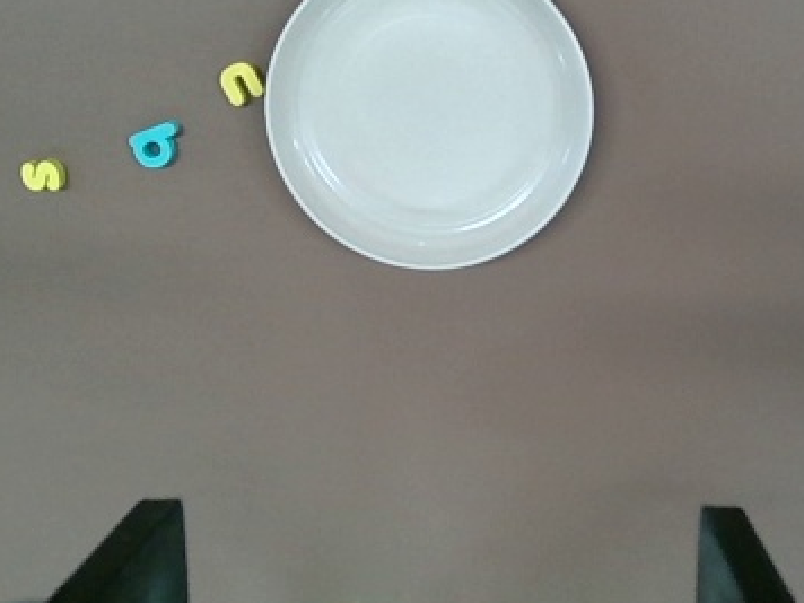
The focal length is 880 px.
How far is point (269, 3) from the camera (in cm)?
53.7
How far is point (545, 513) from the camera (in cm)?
64.1
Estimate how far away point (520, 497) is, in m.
0.637
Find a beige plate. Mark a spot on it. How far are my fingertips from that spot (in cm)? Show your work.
Where the fingertips would meet: at (449, 525), depth ≈ 16.4 cm
Beige plate: at (430, 107), depth ≈ 55.1 cm
Forward = object depth - fingertip depth = 55.1 - 16.4 = 38.7 cm
Right of the fingertips ≈ -3.8 cm
Down from the fingertips ≈ -12.2 cm
Total distance = sqrt(forward^2 + right^2 + down^2) = sqrt(38.7^2 + (-3.8)^2 + (-12.2)^2) = 40.8 cm
